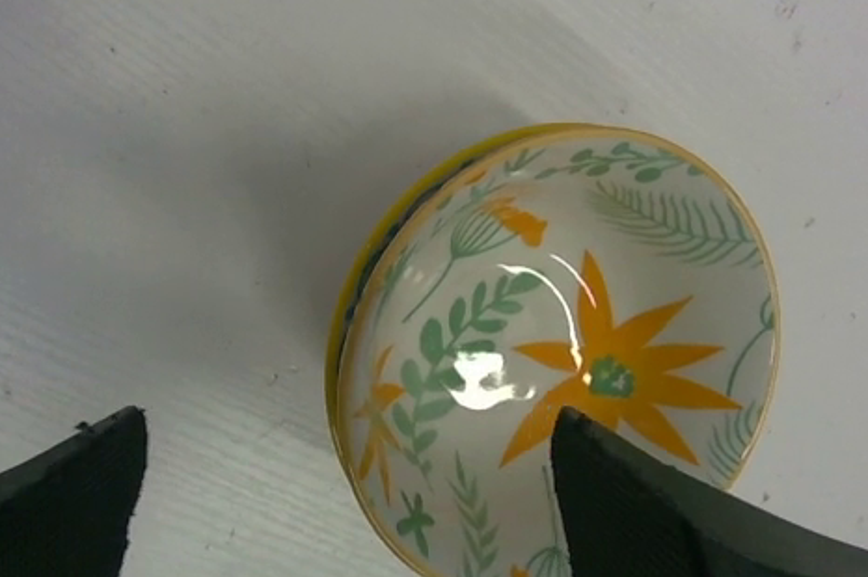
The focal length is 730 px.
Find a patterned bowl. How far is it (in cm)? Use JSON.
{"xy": [574, 265], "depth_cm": 22.0}
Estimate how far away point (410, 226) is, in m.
0.161
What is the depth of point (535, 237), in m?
0.216
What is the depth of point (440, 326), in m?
0.222
